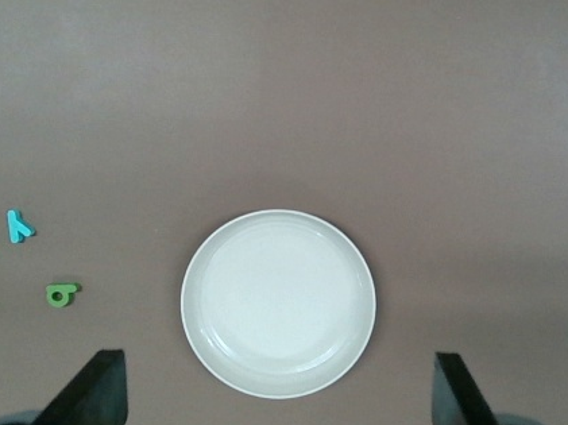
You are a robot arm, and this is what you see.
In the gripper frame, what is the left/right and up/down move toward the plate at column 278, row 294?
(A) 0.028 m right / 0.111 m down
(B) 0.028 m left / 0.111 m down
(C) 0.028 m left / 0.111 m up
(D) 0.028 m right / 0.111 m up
(B)
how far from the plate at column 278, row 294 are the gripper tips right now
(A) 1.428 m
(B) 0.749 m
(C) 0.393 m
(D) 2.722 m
(C)
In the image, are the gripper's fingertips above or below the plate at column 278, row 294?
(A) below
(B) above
(A)
